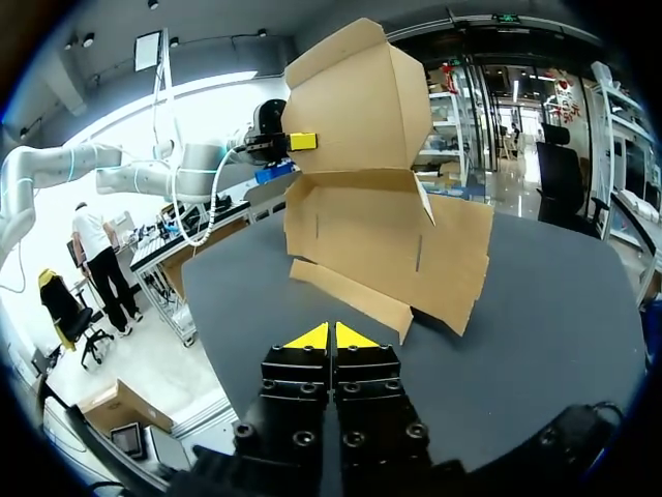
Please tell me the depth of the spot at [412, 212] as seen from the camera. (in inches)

9.5 in or so.

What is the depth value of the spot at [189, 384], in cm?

Looks like 95.3 cm.

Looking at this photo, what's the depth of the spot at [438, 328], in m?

Looks like 0.242 m.

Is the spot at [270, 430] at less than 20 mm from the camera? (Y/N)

N

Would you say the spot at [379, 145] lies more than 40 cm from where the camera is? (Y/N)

N

